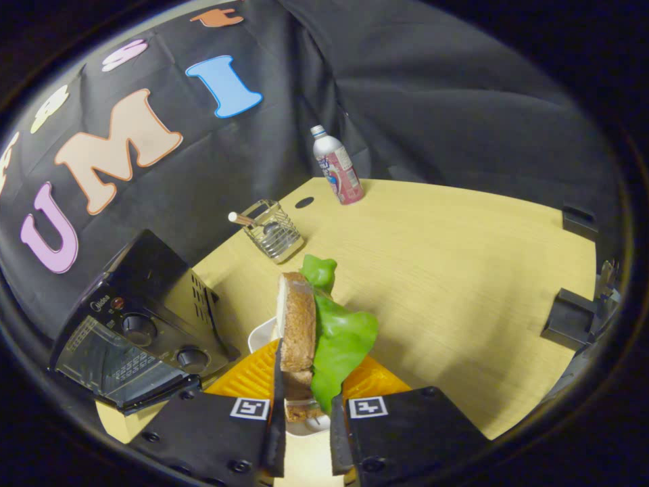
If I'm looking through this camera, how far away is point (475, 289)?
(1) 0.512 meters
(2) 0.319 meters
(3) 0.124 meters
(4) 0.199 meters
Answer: 4
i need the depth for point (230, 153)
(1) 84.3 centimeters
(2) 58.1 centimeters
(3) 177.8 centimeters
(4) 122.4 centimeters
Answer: 2
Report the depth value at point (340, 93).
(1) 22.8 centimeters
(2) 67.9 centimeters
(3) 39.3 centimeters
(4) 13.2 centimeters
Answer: 2
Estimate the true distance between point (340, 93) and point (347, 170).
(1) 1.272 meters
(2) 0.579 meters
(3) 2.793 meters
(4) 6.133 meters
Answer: 2
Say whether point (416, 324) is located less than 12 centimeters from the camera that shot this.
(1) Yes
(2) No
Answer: 2
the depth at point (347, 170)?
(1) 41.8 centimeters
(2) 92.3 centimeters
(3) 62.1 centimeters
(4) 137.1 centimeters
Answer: 1
